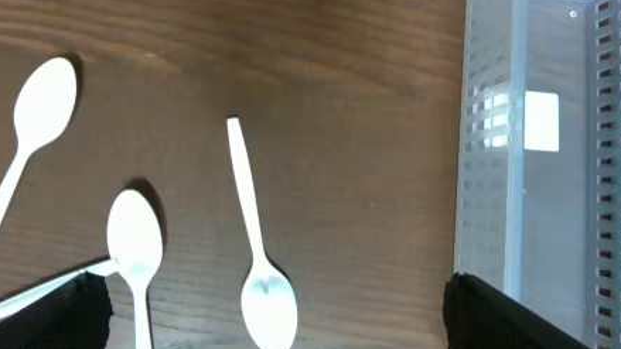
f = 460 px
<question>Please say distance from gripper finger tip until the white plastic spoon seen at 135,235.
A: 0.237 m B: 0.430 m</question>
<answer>A</answer>
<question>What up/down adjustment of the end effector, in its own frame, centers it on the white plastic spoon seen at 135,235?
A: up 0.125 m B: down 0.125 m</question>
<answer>B</answer>
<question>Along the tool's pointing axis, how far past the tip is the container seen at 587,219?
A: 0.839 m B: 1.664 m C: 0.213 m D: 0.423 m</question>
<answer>C</answer>
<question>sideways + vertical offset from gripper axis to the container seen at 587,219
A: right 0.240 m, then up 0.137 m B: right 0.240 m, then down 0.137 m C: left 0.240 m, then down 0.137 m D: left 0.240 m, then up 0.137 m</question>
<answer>B</answer>
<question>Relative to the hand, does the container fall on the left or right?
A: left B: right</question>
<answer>B</answer>
